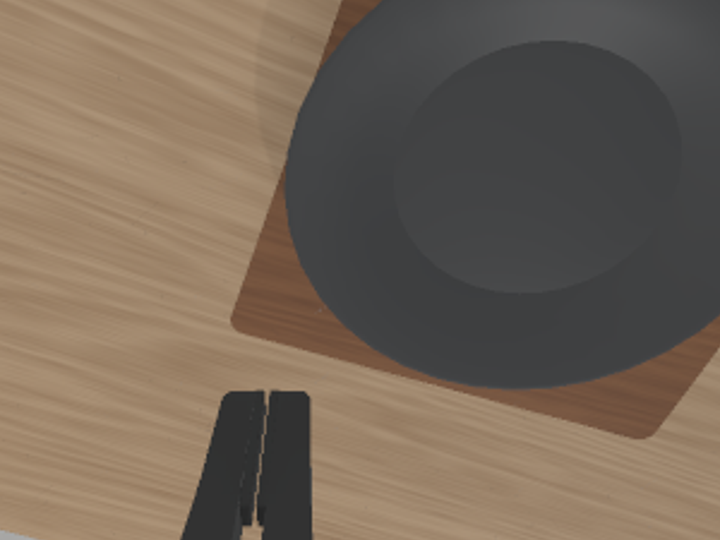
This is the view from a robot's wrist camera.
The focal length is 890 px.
Q: Work out how far the spot at pixel (92, 522) is from the camera's viewpoint.
A: 567 mm.
Q: Depth estimate for the spot at pixel (440, 368), please.
A: 465 mm.
Q: Tell me the distance from the viewpoint to the spot at pixel (8, 20).
A: 380 mm.
